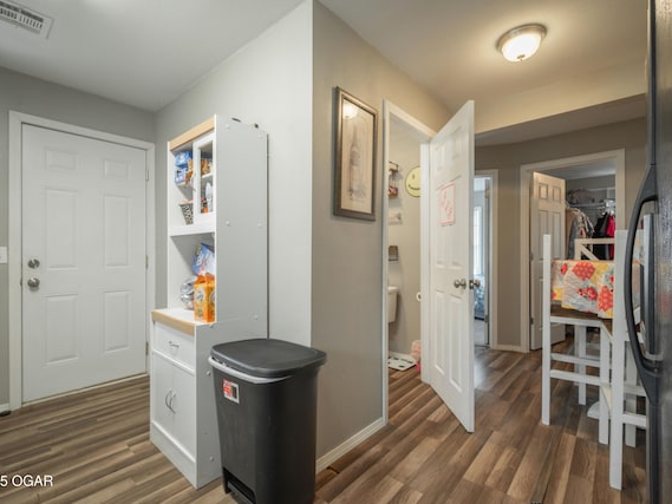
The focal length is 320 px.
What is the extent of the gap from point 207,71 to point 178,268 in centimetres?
146

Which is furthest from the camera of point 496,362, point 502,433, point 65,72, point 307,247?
point 496,362

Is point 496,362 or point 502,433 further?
point 496,362

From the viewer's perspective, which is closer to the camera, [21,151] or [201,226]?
[201,226]

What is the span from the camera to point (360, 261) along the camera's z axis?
1973mm

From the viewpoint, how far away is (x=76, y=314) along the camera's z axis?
2.70 meters

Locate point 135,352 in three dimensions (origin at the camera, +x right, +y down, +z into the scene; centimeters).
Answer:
(-183, 92, 299)

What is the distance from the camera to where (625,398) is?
6.07 feet

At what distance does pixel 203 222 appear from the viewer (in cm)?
177

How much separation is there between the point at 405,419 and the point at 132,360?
2.45m

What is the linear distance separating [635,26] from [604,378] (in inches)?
81.3

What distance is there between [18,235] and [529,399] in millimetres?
4024

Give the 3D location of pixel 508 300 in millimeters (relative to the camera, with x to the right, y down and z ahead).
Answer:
(1987, 557, 3675)

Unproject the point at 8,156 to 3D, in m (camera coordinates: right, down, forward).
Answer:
(-2.37, -0.69, 2.39)

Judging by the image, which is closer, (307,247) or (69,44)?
(307,247)

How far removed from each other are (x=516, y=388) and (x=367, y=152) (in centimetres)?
226

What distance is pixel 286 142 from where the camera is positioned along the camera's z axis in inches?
70.5

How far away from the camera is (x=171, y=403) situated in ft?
5.79

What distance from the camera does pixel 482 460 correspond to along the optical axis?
174 centimetres

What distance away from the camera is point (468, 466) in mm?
1692

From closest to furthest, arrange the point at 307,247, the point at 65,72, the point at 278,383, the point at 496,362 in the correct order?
the point at 278,383
the point at 307,247
the point at 65,72
the point at 496,362

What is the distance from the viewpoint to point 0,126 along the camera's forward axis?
236 cm

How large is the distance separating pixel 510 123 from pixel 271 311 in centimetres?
256
